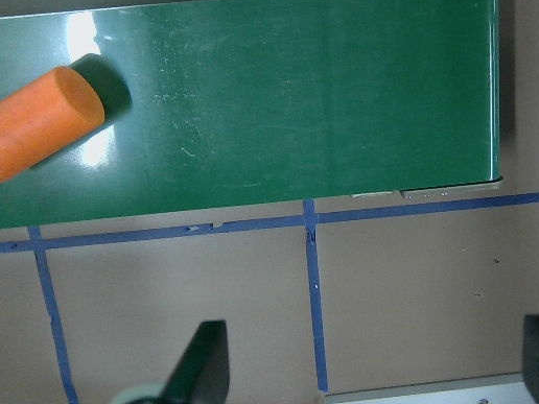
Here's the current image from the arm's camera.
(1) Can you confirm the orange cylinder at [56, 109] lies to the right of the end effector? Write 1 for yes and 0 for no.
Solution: 0
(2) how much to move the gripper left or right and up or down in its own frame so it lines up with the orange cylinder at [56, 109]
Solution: Go 19.9 centimeters left and 6.9 centimeters up.
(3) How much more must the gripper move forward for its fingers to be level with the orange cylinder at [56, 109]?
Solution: Around 17.1 centimeters forward.
